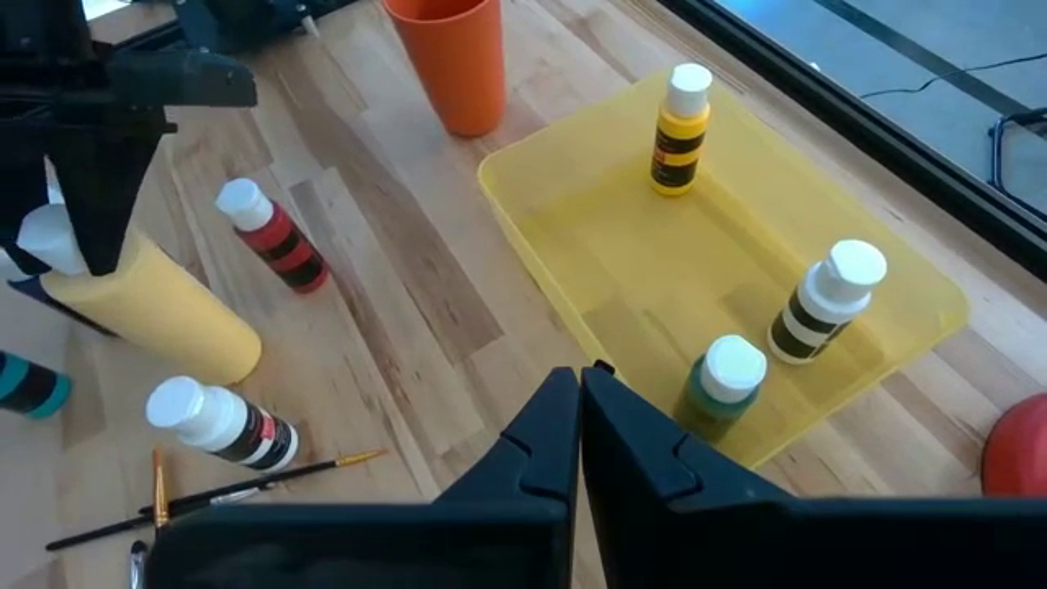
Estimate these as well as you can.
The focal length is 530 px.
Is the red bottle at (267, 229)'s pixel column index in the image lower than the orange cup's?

yes

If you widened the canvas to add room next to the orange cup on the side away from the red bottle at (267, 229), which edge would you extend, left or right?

right

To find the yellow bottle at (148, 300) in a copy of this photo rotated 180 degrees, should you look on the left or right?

right

